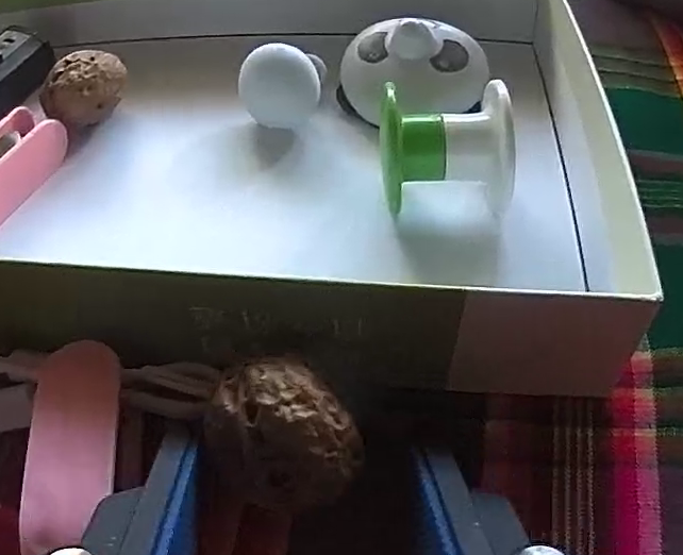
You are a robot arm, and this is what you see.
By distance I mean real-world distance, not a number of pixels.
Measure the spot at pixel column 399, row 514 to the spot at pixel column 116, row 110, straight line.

That's roughly 158mm.

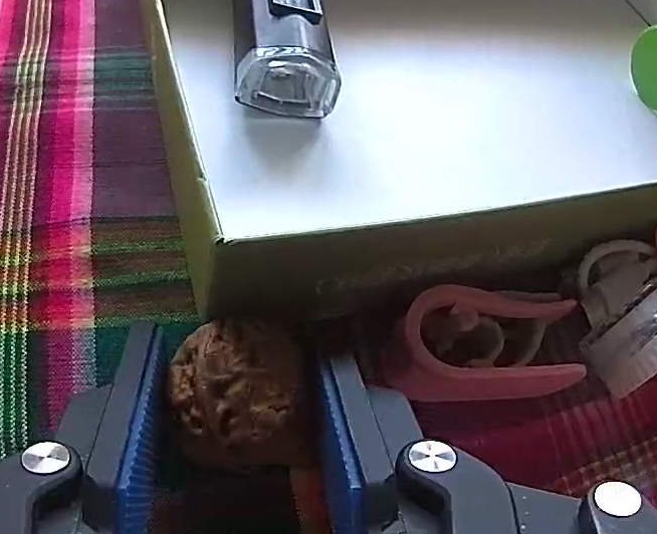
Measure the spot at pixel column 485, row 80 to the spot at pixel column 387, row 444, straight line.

That's roughly 151mm.

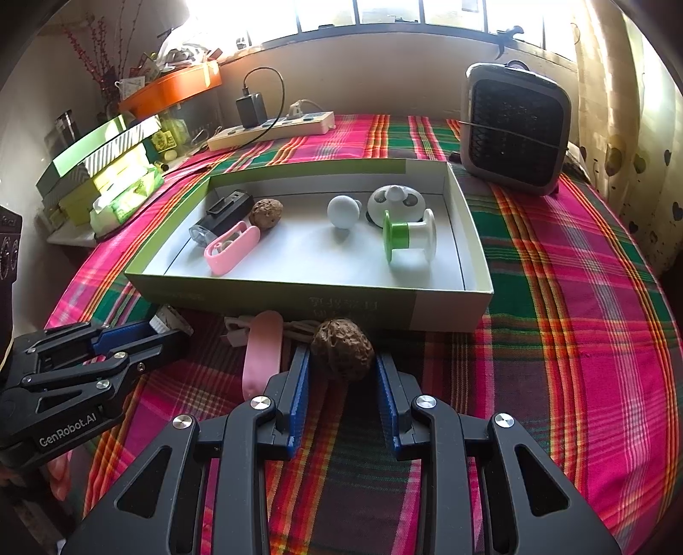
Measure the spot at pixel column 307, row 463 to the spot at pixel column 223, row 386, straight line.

That's roughly 63mm.

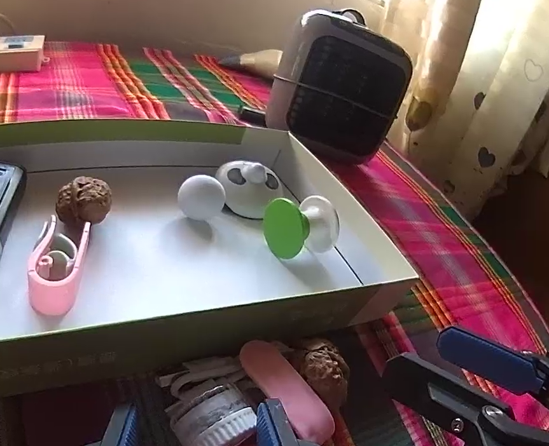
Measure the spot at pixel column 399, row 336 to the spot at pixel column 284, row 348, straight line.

That's roughly 94mm.

